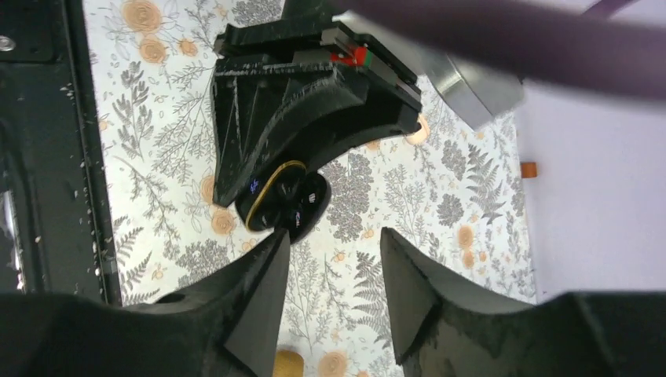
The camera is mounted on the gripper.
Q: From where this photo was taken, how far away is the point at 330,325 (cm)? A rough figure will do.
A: 48 centimetres
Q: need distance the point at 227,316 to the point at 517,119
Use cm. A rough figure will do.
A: 77 centimetres
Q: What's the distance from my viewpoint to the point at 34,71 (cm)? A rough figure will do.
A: 34 centimetres
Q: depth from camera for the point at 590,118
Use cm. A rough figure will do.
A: 59 centimetres
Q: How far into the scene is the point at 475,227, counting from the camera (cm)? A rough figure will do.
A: 62 centimetres
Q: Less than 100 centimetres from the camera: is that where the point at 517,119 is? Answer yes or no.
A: yes
